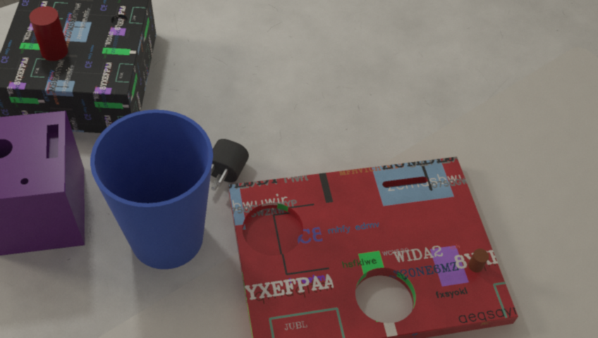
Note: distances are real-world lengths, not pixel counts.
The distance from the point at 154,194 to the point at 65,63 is 14.7 cm.
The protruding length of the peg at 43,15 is 4.2 cm.
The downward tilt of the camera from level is 54°.
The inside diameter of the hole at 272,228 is 5.0 cm.
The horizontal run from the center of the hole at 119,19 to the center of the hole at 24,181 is 20.2 cm.
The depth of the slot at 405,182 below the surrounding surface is 1.0 cm.
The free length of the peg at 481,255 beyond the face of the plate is 1.7 cm.
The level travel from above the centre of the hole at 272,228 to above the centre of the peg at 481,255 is 16.8 cm.
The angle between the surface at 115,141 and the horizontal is 84°.
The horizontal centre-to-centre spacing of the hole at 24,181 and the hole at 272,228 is 18.5 cm.
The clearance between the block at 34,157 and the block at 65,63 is 4.0 cm.
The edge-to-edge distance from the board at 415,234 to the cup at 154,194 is 2.5 cm.
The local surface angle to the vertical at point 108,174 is 7°.
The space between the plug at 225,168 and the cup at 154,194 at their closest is 2.3 cm.
